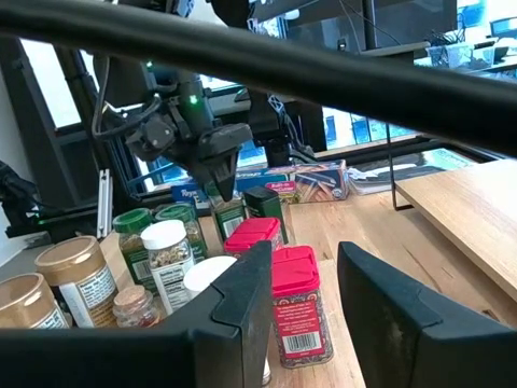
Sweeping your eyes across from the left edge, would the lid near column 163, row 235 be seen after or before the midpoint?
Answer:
before
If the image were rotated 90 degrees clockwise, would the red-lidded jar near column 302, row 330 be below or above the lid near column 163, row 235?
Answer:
below
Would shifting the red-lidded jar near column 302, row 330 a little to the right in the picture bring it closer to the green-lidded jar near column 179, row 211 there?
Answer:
no
